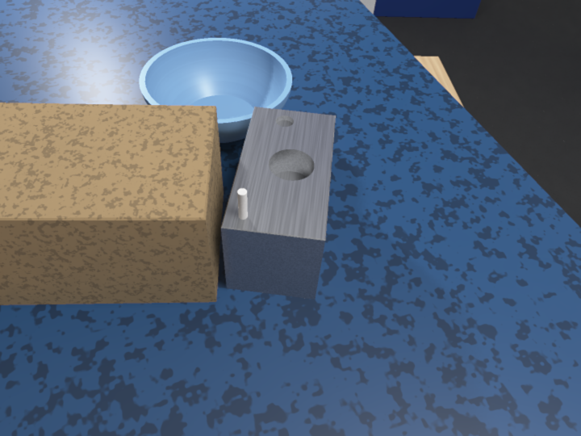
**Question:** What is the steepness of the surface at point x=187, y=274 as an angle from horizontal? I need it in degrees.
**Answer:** 90

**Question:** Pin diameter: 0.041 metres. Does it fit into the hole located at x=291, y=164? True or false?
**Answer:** false

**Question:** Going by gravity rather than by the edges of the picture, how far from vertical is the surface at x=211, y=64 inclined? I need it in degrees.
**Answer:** 32

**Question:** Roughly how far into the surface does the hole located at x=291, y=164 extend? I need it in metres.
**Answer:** 0.017

